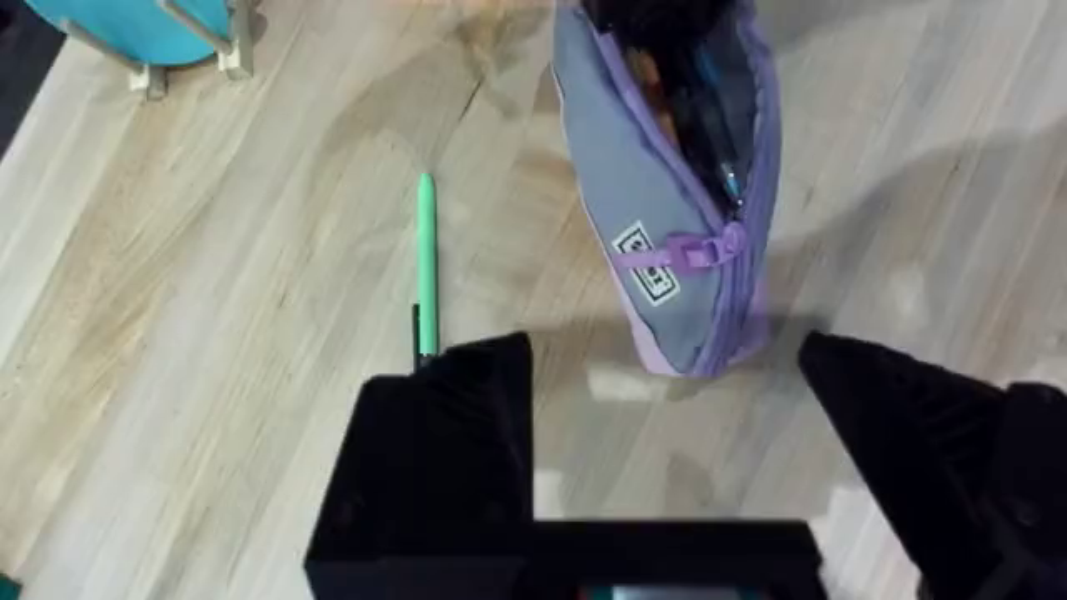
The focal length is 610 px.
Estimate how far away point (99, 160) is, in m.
0.432
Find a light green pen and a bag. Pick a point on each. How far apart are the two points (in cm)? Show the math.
Light green pen: at (427, 194), depth ≈ 37.7 cm
Bag: at (676, 175), depth ≈ 26.8 cm
Difference across the image ≈ 12.8 cm
Depth difference = 37.7 − 26.8 = 10.9 cm
Total distance = √(difference across the image² + depth difference²) = √(12.8² + 10.9²) = 16.8 cm
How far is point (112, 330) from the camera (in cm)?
41.1
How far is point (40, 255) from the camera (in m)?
0.430
